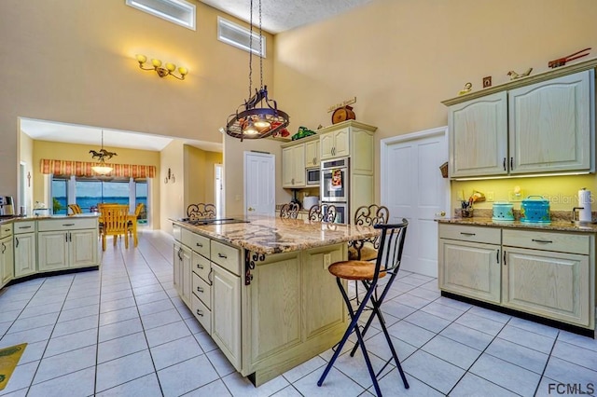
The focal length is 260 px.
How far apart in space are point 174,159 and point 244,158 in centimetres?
325

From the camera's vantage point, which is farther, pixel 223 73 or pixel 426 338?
pixel 223 73

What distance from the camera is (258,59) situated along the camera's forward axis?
21.0 ft

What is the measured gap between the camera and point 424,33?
3.69 metres

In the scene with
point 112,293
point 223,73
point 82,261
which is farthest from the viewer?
point 223,73

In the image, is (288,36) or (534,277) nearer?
(534,277)

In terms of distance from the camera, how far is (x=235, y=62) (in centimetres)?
598

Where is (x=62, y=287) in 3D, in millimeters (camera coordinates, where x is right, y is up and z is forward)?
(-3002, -1136, 3324)

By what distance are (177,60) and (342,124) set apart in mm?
3690

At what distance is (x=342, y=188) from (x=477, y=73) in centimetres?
225

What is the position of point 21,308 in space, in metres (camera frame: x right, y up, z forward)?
(-2.86, -1.13, 2.70)

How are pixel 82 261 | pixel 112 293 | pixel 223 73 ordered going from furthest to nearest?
pixel 223 73 → pixel 82 261 → pixel 112 293

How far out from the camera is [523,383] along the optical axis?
1.59 meters

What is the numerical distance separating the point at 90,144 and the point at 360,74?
7961 mm

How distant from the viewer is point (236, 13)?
226 inches

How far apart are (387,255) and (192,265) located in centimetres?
177

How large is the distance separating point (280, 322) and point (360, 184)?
9.42 feet

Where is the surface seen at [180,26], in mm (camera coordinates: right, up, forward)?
(-2370, 3457, 5238)

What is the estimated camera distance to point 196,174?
7.13 meters

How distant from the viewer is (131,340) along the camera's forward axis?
2.09 meters

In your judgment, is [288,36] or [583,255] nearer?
[583,255]

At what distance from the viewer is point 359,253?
2.33 metres

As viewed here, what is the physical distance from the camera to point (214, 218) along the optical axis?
310 cm
